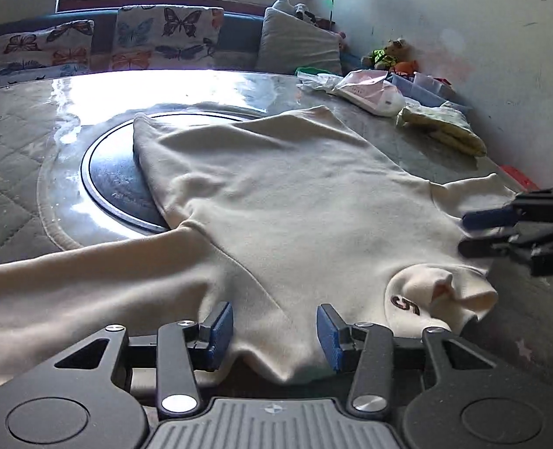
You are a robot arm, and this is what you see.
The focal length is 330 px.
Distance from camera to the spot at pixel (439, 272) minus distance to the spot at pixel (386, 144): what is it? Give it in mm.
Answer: approx. -271 mm
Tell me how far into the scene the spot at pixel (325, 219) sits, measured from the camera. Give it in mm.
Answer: approx. 267 mm
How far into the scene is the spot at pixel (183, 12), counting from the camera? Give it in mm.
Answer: approx. 1482 mm
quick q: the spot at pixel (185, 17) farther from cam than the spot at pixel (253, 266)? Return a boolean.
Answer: true
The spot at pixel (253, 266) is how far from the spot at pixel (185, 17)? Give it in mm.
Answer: approx. 1825 mm
